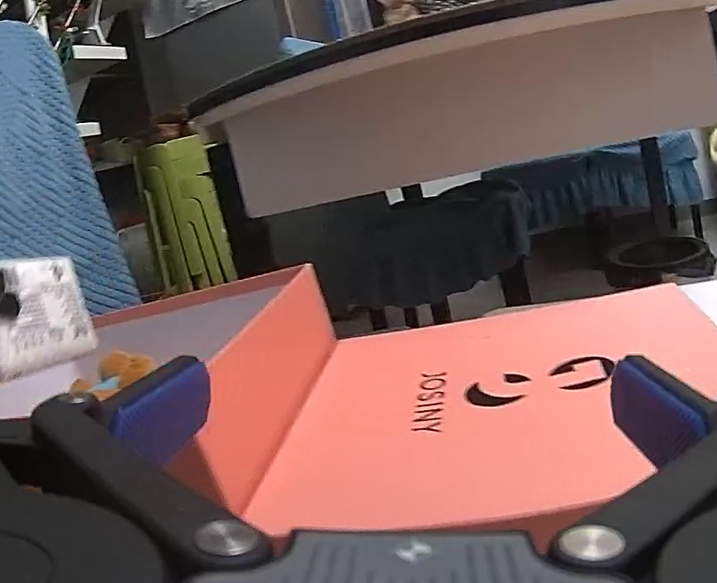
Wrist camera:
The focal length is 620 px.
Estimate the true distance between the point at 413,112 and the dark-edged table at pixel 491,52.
around 121 mm

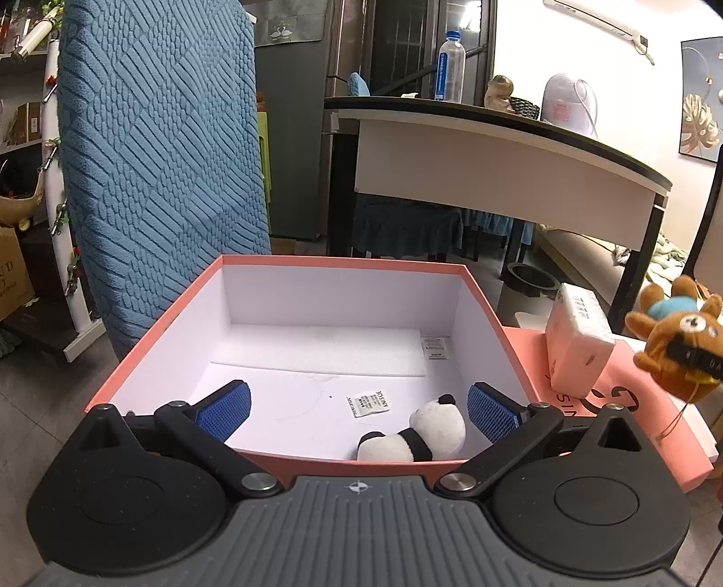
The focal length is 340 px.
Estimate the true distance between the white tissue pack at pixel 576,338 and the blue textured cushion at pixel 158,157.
around 462 mm

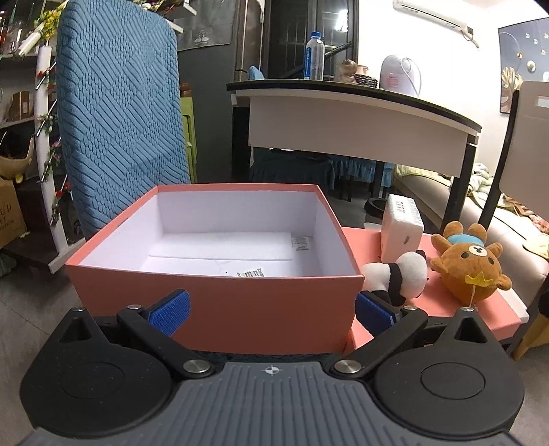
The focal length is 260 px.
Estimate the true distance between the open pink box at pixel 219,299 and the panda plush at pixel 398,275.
around 209 mm

